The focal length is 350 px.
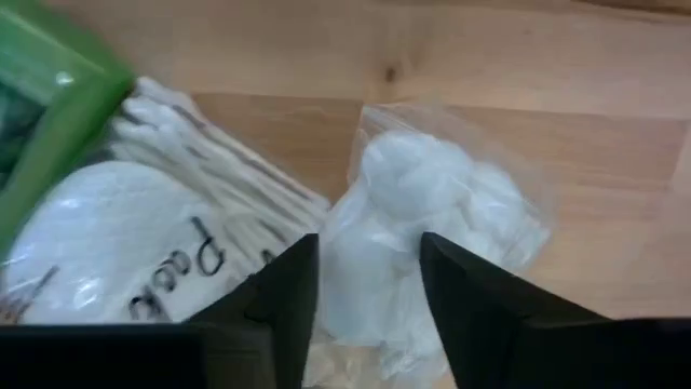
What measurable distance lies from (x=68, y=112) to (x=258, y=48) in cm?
5.7

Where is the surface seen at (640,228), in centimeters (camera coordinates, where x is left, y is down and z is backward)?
(-12.9, 1.5, -15.1)

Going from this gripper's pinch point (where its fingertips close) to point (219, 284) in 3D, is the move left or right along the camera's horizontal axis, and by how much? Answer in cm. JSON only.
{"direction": "left", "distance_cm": 5.2}

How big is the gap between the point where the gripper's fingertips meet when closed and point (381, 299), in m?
0.024

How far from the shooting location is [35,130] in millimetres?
93

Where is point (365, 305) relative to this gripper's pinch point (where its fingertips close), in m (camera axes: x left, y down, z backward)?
(0.003, 0.021, -0.016)

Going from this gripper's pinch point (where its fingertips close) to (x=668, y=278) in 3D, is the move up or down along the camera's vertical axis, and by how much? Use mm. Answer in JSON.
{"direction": "down", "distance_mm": 20}

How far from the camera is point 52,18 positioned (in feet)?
0.306

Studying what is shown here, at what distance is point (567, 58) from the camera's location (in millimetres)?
127

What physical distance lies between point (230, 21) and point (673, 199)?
189mm

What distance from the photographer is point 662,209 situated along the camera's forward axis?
0.150m

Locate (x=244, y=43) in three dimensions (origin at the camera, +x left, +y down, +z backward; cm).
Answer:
(3.2, -4.9, -11.5)

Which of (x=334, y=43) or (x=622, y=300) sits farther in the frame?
(x=622, y=300)

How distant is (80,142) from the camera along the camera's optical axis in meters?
0.101

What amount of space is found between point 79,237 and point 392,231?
0.313 ft

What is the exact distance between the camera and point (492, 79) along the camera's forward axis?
0.126 meters

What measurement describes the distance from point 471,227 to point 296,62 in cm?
8.3

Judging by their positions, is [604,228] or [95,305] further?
[604,228]

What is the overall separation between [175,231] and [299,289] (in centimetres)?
5.4

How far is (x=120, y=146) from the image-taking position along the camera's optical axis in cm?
10.4

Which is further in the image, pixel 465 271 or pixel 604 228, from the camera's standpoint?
pixel 604 228

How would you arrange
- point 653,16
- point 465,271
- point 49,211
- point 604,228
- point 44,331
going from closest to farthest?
point 44,331 → point 465,271 → point 49,211 → point 653,16 → point 604,228

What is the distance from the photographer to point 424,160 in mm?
117

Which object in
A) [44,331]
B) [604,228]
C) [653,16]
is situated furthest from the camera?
[604,228]

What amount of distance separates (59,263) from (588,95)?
0.187 metres

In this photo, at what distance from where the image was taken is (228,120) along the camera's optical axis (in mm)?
122

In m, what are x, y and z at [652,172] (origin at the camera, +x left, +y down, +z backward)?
(-0.128, -0.009, -0.144)
